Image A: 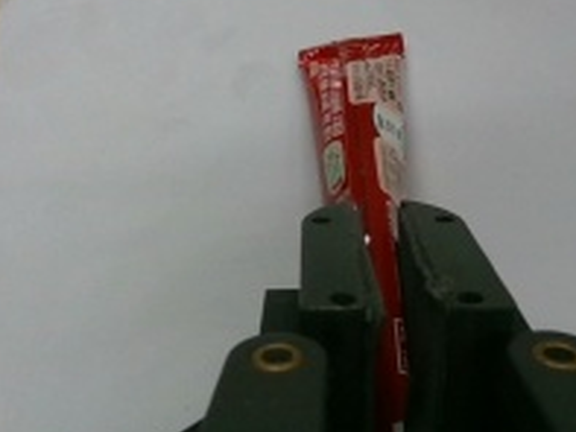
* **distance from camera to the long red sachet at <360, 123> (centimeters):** 13
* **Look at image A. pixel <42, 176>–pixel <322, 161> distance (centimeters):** 7
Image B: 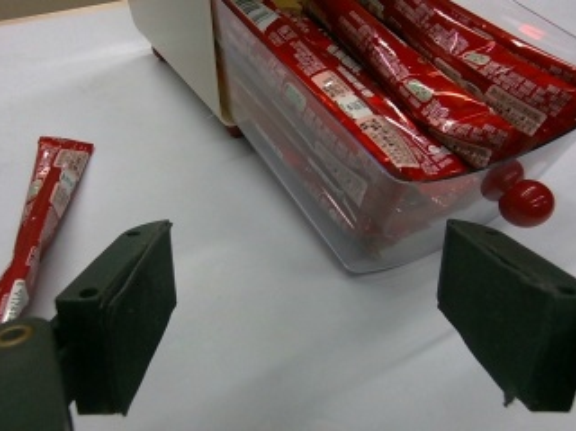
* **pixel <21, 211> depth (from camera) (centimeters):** 19
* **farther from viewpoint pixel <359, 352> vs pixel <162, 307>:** pixel <359, 352>
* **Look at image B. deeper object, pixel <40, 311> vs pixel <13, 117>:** pixel <13, 117>
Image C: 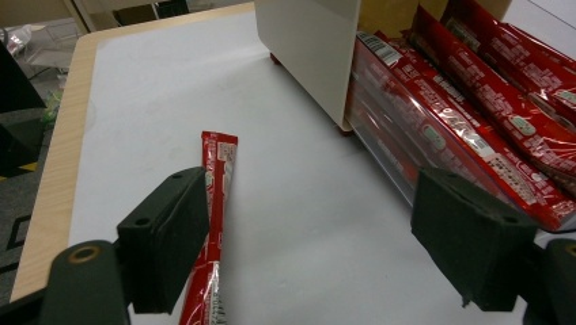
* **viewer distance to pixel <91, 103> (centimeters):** 27
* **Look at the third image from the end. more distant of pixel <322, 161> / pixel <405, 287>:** pixel <322, 161>
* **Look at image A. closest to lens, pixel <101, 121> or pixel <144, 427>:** pixel <144, 427>
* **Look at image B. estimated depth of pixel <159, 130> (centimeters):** 23
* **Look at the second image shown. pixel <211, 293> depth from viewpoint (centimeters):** 15
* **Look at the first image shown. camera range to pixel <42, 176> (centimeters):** 16
